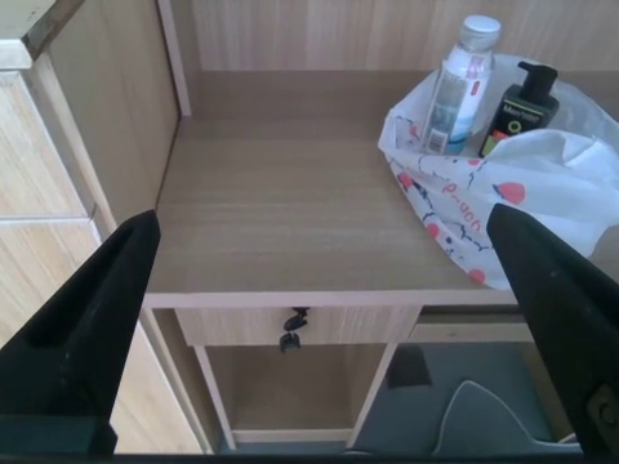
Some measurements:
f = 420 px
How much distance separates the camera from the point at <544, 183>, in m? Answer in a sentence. The camera sees the point at <544, 183> at a depth of 0.412 m.
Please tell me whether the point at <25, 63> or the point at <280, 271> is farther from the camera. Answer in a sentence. Between the point at <25, 63> and the point at <280, 271>, the greater distance from the camera belongs to the point at <280, 271>.
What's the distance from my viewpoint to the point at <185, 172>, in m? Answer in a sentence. The photo places the point at <185, 172> at a depth of 0.536 m.
